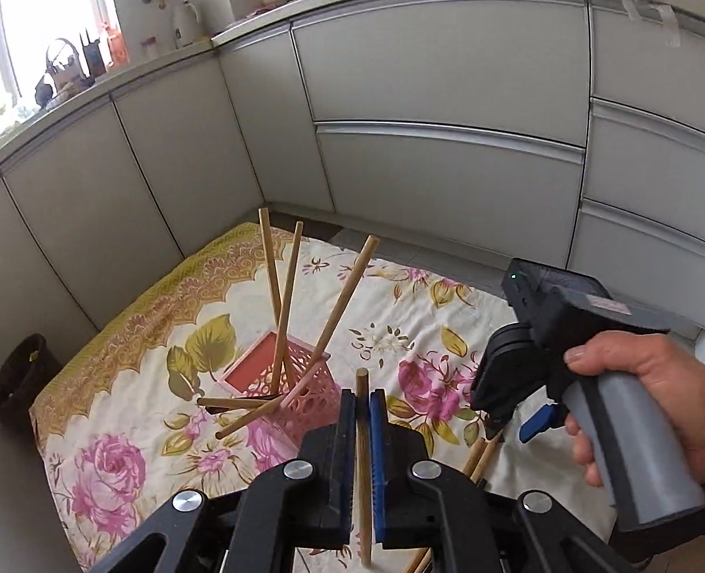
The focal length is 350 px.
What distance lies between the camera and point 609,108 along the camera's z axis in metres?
0.461

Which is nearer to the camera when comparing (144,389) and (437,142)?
(144,389)

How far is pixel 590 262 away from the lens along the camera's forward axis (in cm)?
68.2

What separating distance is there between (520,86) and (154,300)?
31.62 inches

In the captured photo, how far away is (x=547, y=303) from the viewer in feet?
0.555

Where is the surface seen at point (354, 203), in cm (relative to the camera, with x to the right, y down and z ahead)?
(0.5, -25.8, 108.4)

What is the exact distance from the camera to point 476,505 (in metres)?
0.062

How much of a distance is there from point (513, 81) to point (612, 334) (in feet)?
2.055

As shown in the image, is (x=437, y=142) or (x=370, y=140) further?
(x=370, y=140)

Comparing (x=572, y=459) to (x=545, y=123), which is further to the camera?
(x=545, y=123)

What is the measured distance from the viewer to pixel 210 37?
1199 millimetres

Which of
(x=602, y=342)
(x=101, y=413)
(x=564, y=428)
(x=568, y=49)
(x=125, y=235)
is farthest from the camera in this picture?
(x=125, y=235)

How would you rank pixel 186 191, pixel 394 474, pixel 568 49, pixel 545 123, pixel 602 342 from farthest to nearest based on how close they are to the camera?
pixel 186 191 → pixel 545 123 → pixel 568 49 → pixel 602 342 → pixel 394 474

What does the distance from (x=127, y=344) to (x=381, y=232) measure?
0.842 meters

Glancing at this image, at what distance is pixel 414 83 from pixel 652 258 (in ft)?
2.141

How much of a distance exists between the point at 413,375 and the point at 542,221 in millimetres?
555

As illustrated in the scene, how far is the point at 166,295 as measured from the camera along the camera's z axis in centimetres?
58.5

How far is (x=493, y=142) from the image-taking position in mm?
678

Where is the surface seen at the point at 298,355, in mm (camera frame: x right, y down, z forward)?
(-50, 64, 323)

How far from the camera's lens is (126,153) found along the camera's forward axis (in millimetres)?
876

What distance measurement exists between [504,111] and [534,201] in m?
0.211

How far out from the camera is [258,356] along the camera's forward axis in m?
0.325

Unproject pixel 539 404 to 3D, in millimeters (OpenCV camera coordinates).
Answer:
(191, 118, 312)
